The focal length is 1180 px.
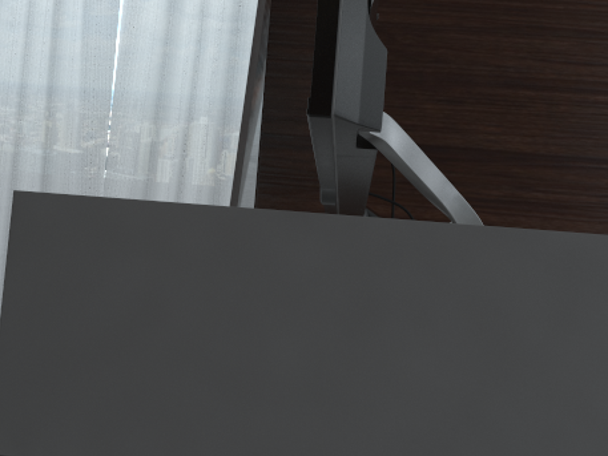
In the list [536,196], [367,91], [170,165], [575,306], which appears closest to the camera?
[575,306]

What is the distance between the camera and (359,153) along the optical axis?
115 cm

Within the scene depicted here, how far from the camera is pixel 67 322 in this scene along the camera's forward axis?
83 cm

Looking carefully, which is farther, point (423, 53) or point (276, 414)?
point (423, 53)

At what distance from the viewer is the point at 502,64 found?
89.2 inches

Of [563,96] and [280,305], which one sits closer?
[280,305]

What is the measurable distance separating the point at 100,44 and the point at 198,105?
0.41m

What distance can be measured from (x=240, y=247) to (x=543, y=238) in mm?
210

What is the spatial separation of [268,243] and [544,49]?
156cm

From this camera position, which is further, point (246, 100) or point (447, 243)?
point (246, 100)

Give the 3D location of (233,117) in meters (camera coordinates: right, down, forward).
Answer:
(-0.24, -0.37, 3.96)

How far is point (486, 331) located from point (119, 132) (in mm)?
3279

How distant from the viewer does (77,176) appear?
13.1ft

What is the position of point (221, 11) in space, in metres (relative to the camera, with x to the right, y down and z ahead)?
(-0.29, -0.75, 4.05)

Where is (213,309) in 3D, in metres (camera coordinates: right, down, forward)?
(-0.06, 0.06, 0.83)

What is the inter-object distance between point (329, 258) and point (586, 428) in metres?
0.21

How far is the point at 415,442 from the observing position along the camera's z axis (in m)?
0.81

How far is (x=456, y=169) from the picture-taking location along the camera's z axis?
2253 mm

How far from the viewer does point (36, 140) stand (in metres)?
4.03

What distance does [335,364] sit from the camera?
0.82m

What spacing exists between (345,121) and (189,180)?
304 centimetres

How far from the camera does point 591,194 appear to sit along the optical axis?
2.24 m

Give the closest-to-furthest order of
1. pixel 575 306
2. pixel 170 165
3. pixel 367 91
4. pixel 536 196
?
pixel 575 306, pixel 367 91, pixel 536 196, pixel 170 165
